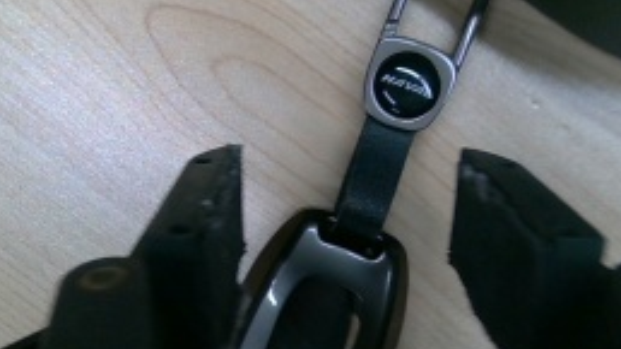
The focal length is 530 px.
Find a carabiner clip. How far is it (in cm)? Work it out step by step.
Pixel: (412, 71)
Edge pixels: (383, 27), (463, 59)
Span in pixels = √((463 - 383)² + (59 - 27)²) = 86 px
Physical span ≈ 2.1 cm
Depth = focal length × physical span / span in pixels = 530 × 2.1 / 86 = 12.9 cm
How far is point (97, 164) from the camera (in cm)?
13.9
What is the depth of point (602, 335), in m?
0.068
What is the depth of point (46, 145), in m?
0.139
